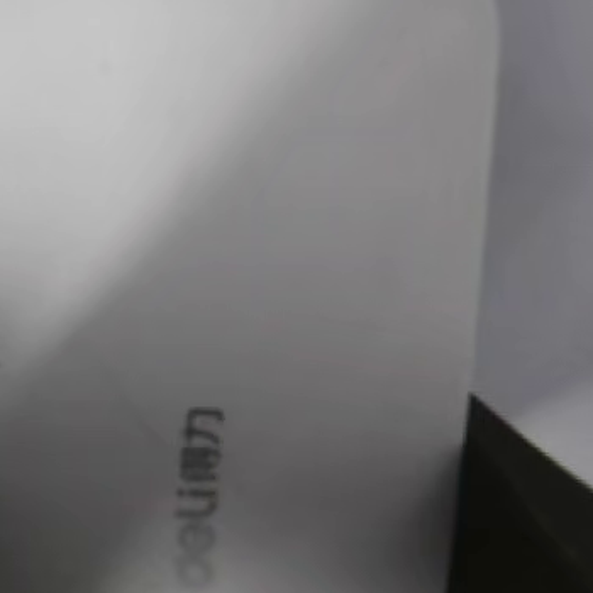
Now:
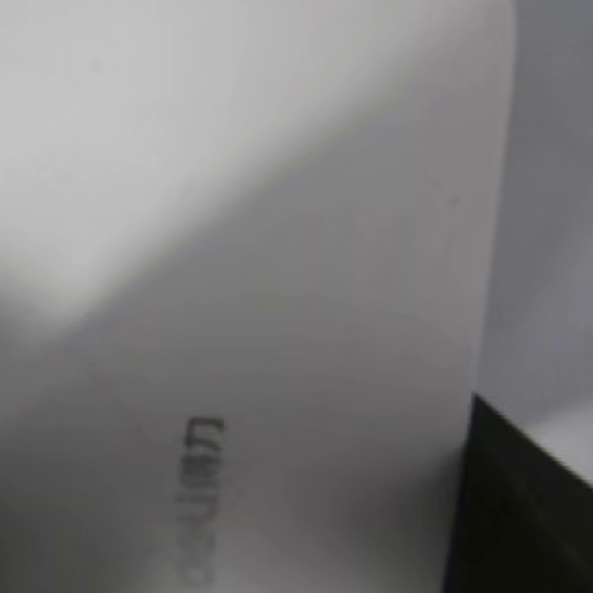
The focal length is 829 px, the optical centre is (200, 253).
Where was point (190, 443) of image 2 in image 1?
moved
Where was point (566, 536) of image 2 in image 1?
on the gripper
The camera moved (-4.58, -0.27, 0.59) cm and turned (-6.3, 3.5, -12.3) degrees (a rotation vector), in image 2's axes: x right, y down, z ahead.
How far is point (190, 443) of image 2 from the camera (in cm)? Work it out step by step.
Match in image 1: it moved, so can't triangulate
Depth by eye ≈ 9.0 cm
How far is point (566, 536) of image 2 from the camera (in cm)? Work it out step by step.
Match in image 1: it moves with the camera, so can't triangulate
Depth by eye ≈ 7.8 cm
